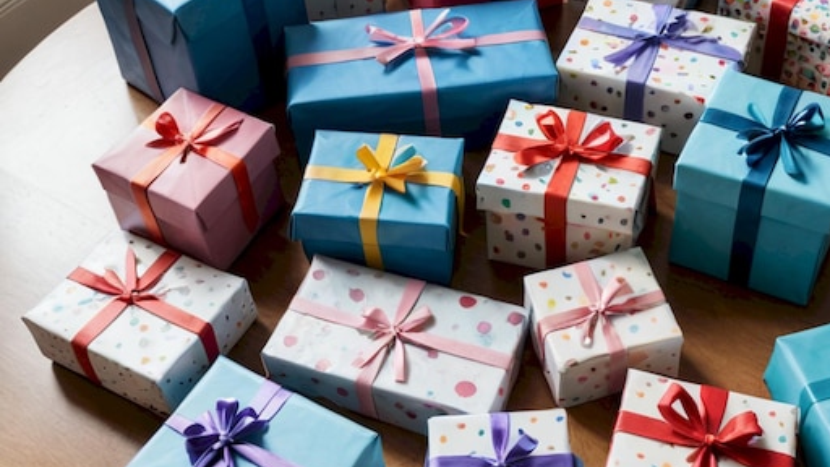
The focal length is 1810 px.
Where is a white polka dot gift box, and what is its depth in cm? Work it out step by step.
Location: (394, 344)
Opposite edges: (274, 331), (517, 360)
Apparent size = sqrt((517 - 274)^2 + (360 - 331)^2) = 245 px
Real size: about 23.0 cm
Distance = focal length * real size / apparent size = 1810 * 23.0 / 245 = 169.9 cm
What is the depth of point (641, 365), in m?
1.697
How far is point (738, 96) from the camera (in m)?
1.788
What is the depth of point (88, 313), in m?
1.719
